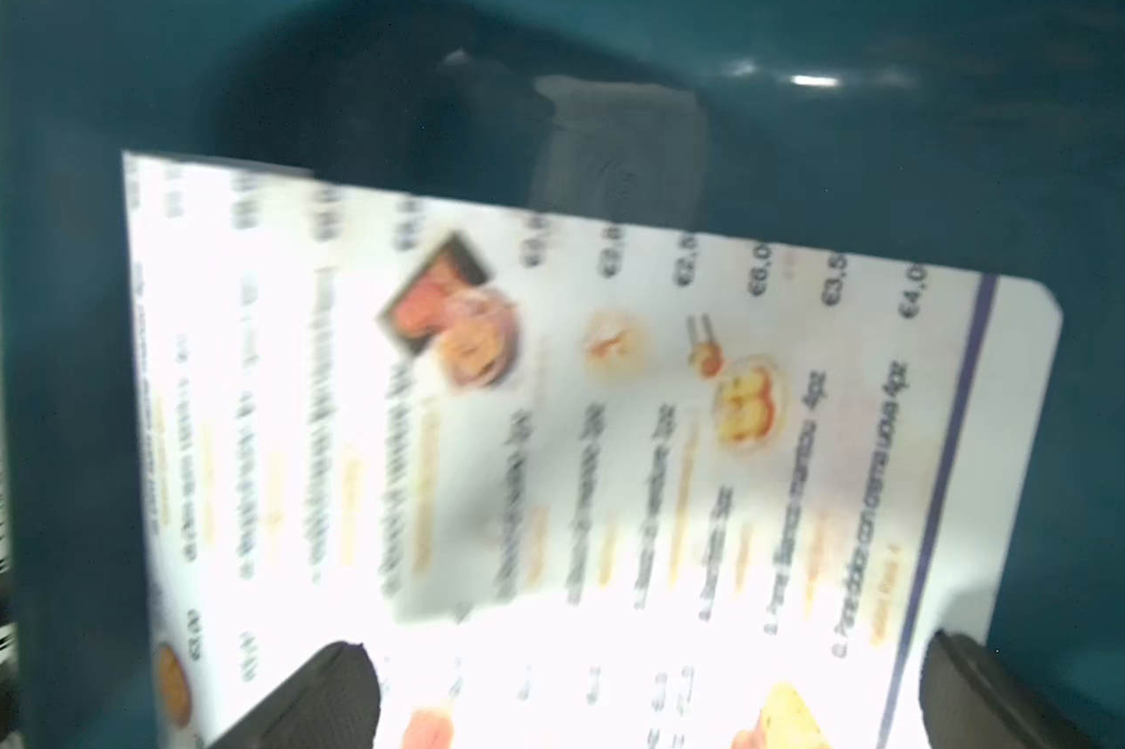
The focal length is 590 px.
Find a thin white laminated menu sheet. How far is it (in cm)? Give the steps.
Location: (615, 467)
Endpoints: (144, 489), (990, 610)
Size in pixels = √((990 - 144)² + (610 - 489)²) = 855 px
Real size ≈ 14.8 cm
Depth = focal length × real size / size in pixels = 590 × 14.8 / 855 = 10.2 cm
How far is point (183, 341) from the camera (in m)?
0.100
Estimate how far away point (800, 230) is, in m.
0.098
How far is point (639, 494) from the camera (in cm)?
9.7
